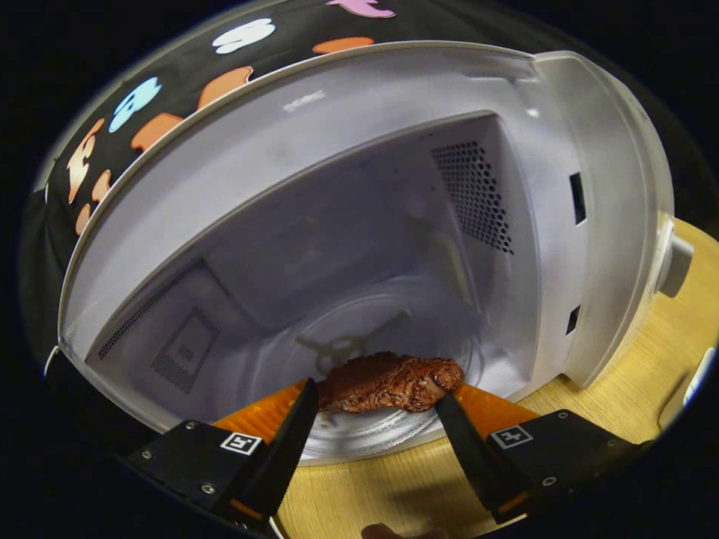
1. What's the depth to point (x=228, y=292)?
~304 millimetres
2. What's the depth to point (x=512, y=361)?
~135 millimetres
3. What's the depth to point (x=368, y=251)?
~322 millimetres
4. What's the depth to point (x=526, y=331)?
~104 millimetres
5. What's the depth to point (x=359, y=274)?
~334 millimetres
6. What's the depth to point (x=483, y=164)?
~76 millimetres
